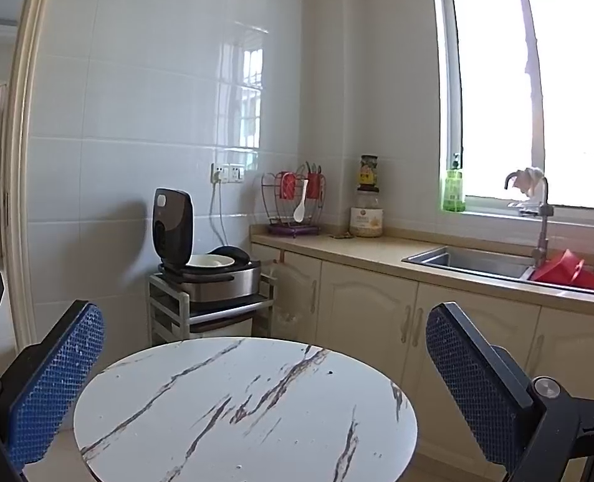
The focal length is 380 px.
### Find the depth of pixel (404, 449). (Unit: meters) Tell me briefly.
The camera sees pixel (404, 449) at a depth of 0.488 m.

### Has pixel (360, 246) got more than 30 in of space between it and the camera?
Yes.

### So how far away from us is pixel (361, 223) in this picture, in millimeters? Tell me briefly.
Pixel (361, 223) sits 1828 mm from the camera.

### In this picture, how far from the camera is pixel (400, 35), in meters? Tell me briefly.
Pixel (400, 35) appears at a camera distance of 1.734 m.

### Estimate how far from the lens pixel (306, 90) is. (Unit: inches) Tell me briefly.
Along the camera's viewing axis, pixel (306, 90) is 76.3 in out.

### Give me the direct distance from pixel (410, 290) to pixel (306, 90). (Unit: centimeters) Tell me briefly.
The distance from pixel (410, 290) to pixel (306, 90) is 123.5 cm.

